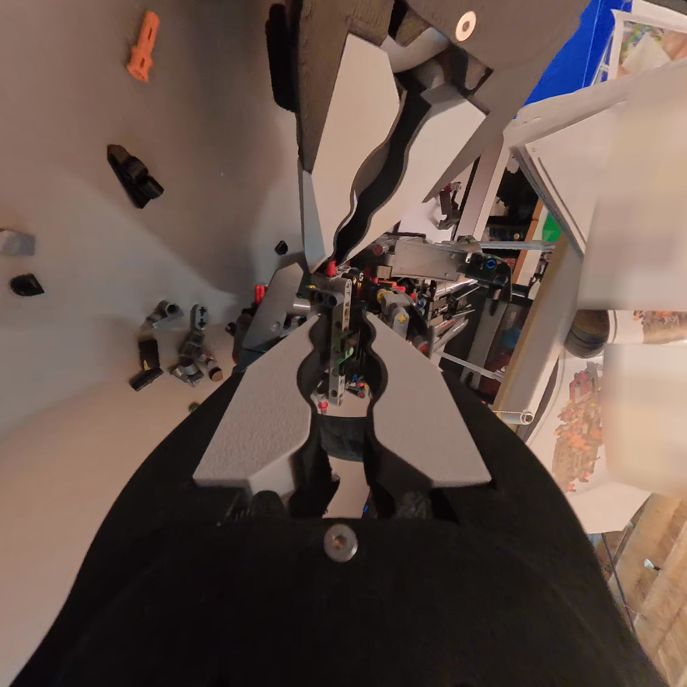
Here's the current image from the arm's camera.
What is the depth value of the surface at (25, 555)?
0.142 m.
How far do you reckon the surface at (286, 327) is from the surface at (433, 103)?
They're about 0.104 m apart.
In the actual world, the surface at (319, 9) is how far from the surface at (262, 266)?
It's about 0.137 m.
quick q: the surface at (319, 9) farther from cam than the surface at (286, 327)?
no
